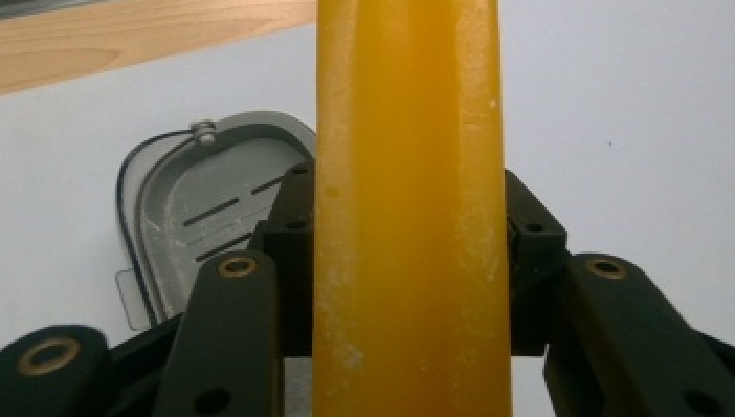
Question: Could you estimate how far the surface at (116, 40) is from the camera?
Answer: I'd say 258mm.

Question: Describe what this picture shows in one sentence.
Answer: A black robot gripper holds a long yellow-orange object above a pale surface, with a shallow grey tray-like item lying behind it.

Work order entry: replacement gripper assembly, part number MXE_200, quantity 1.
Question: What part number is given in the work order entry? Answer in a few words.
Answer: MXE_200

Question: the depth at the surface at (597, 265)?
Answer: Depth: 77mm.

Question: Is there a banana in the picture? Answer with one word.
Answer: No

Question: How much more remote from the camera is the surface at (729, 47) than the long orange block located at (409, 166)?
Answer: Just about 241mm.

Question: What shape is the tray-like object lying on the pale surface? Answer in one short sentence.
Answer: It is shallow with rounded corners and a raised rim.

Question: From where this photo was taken, how far away is the surface at (392, 336)?
Answer: 71mm.

